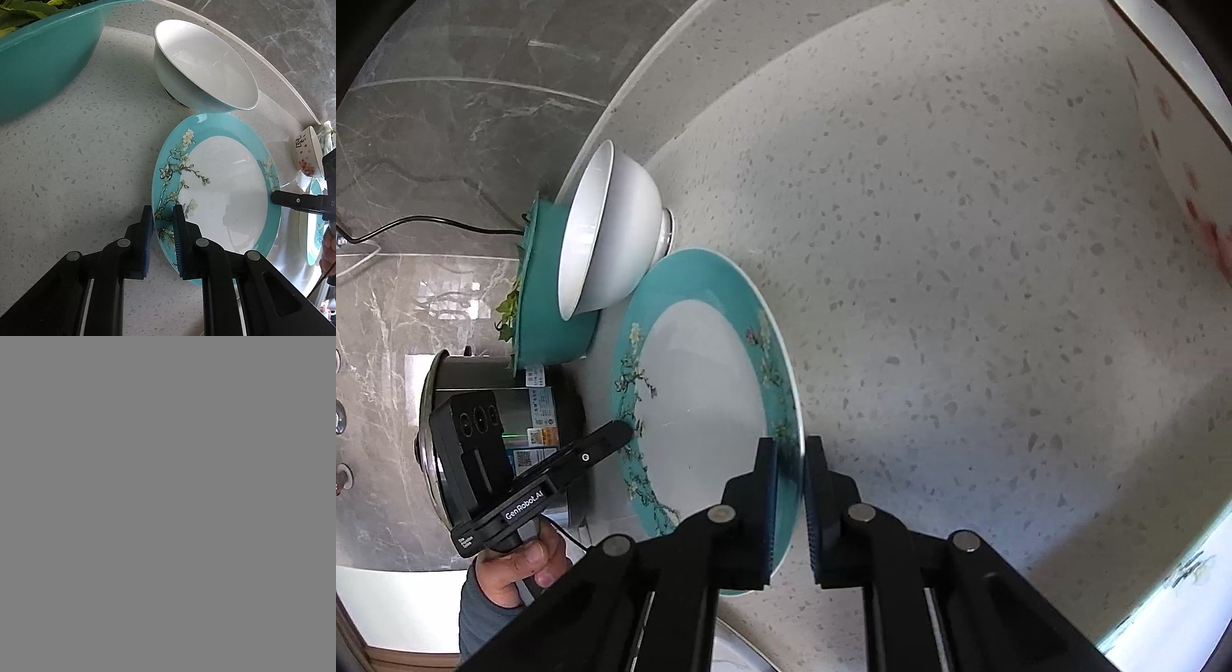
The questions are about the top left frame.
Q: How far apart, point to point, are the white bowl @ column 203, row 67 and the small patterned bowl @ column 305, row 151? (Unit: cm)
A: Somewhere around 29.9 cm.
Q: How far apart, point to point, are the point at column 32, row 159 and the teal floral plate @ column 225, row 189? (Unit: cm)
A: Somewhere around 18.5 cm.
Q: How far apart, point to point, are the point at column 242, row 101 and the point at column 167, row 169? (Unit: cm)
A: Somewhere around 12.3 cm.
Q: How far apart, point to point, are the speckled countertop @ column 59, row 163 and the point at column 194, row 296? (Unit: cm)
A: Somewhere around 19.4 cm.
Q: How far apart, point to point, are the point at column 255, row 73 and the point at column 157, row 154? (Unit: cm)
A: Somewhere around 28.5 cm.
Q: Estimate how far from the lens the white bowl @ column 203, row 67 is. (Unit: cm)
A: The camera is 18.3 cm from the white bowl @ column 203, row 67.
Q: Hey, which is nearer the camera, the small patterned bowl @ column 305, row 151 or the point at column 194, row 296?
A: It's the point at column 194, row 296.
